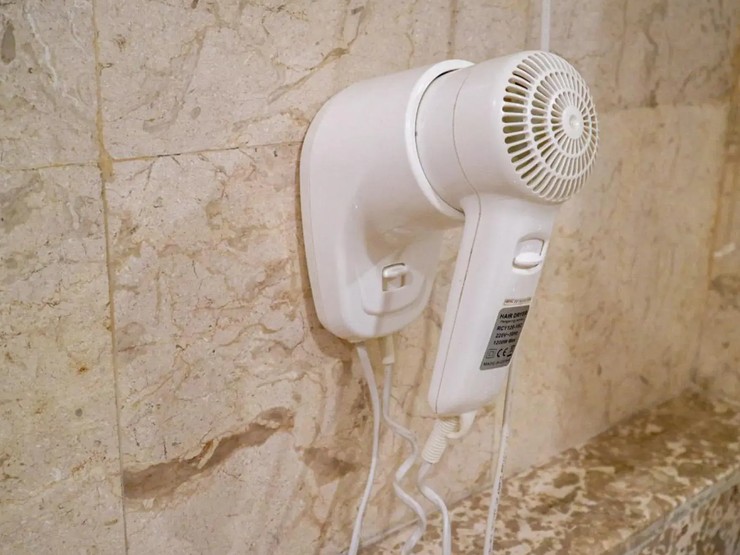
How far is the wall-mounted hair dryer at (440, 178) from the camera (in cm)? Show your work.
Endpoints: (451, 59), (451, 414)
Real span ≈ 23.6 cm
Span in the image = 414 - 59 = 355 px
Focal length ≈ 740 px
Distance from the camera = focal length * real span / span in the image = 740 * 23.6 / 355 = 49.2 cm
